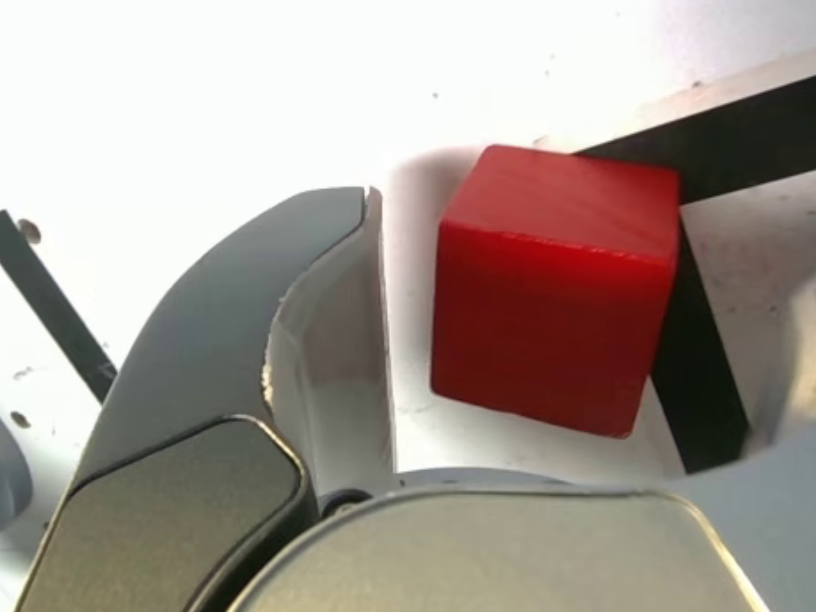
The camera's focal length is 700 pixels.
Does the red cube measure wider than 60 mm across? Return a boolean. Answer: false
